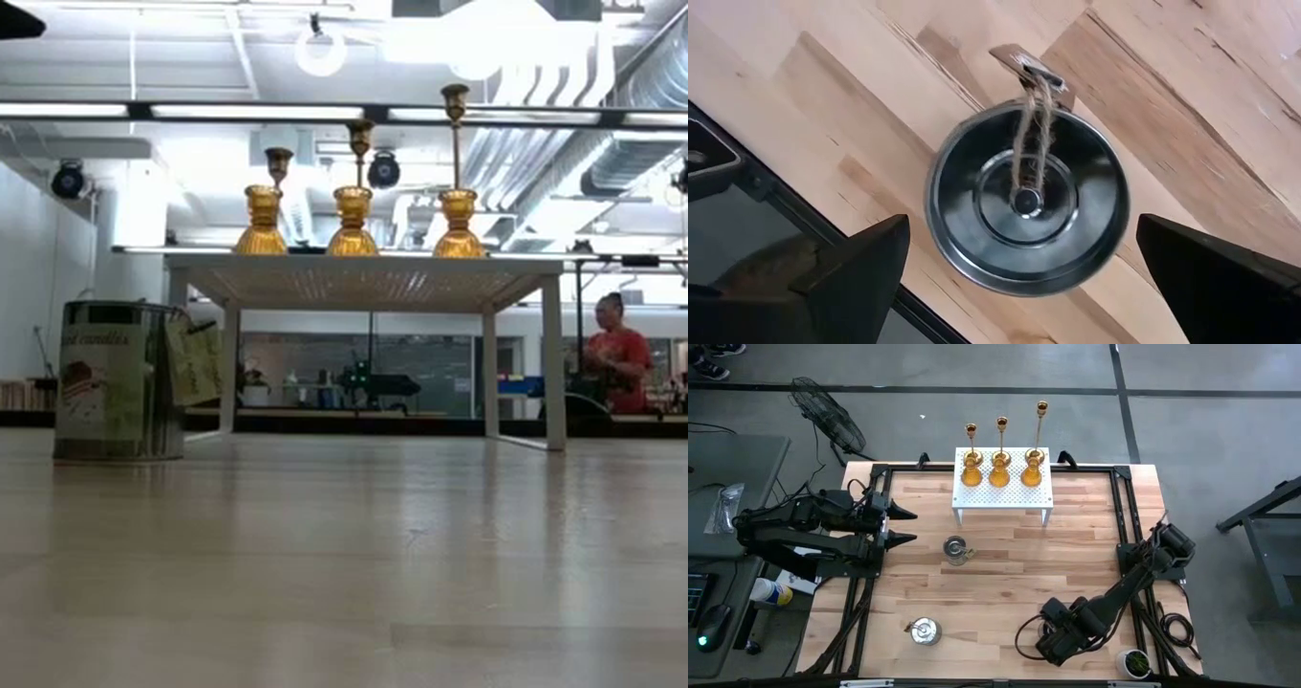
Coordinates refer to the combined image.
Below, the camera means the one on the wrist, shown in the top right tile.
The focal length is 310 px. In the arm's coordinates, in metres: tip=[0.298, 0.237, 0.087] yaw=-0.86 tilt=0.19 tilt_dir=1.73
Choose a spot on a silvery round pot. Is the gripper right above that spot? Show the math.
Silvery round pot: at (1028, 200)
Where the gripper would land: (1032, 215)
Offset right in the image: about -0.001 m
Offset up in the image: about 0.006 m
Image right, in the arm's axes = (cos(yaw), sin(yaw)) = (cos(-0.86), sin(-0.86)) = (0.652, -0.758)
Image up, in the arm's axes = (-sin(yaw), cos(yaw)) = (0.758, 0.652)
Move = offset right * image right + offset up * image up = -0.001 * (0.652, -0.758) + 0.006 * (0.758, 0.652) = (0.004, 0.005) m
New position = tip + move = (0.298, 0.237) + (0.004, 0.005) = (0.302, 0.242) m
Distance to move = sqrt(0.004^2 + 0.005^2) = 0.006 m
Lined up (within 0.02 m)? 0.006 < 0.02, so yes
